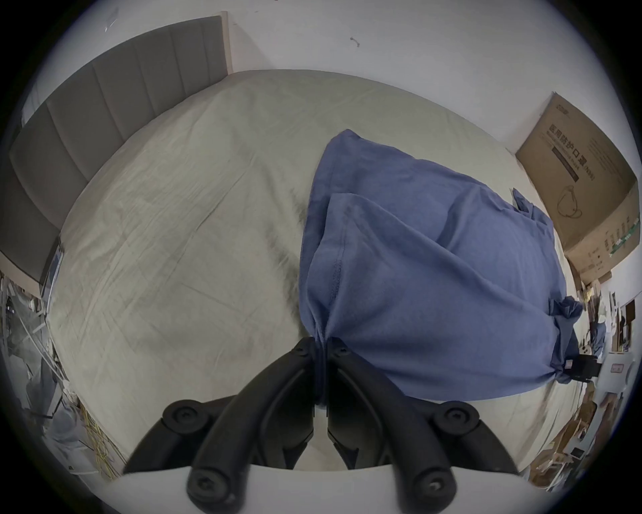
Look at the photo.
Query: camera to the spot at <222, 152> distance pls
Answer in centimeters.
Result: 23.3
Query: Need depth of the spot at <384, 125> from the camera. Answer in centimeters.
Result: 31.0
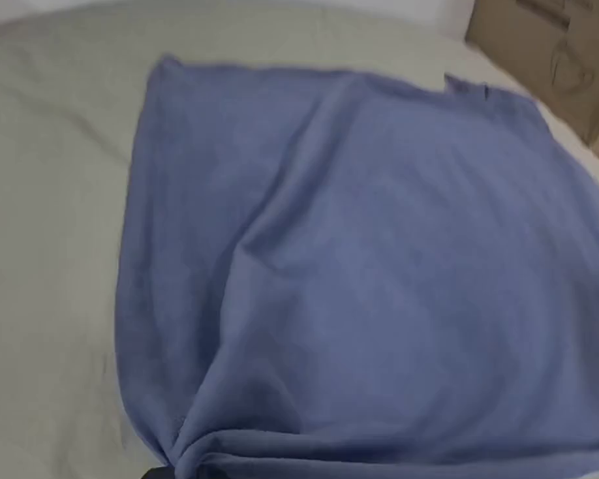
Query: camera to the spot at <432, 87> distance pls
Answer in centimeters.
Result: 54.0
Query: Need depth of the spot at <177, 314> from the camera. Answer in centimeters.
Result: 18.2
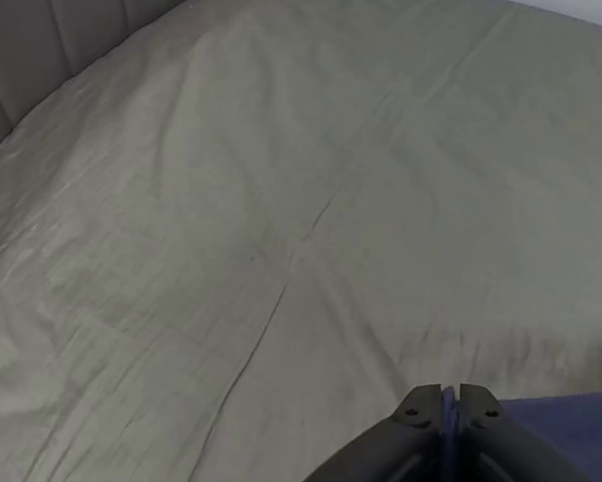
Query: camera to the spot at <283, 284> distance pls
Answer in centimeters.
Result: 32.6
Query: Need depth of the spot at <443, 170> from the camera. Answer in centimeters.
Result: 38.0
